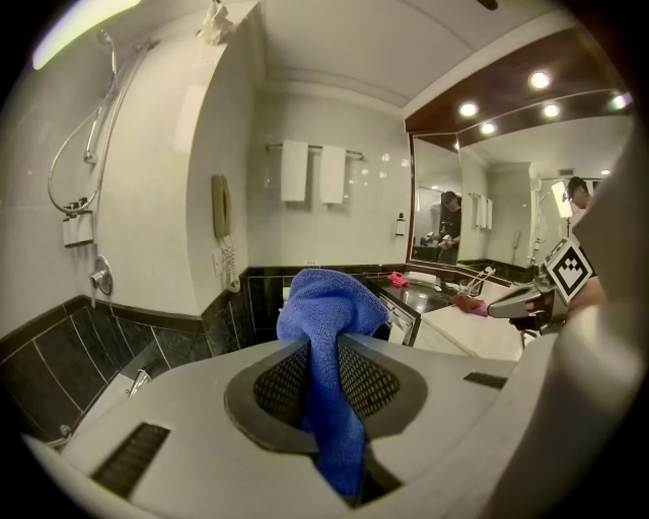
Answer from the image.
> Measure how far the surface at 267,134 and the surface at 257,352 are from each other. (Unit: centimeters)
About 112.1 cm
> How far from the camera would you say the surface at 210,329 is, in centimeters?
About 40.7 cm
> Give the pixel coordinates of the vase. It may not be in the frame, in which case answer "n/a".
n/a
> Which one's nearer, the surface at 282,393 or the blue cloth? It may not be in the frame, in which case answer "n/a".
The surface at 282,393
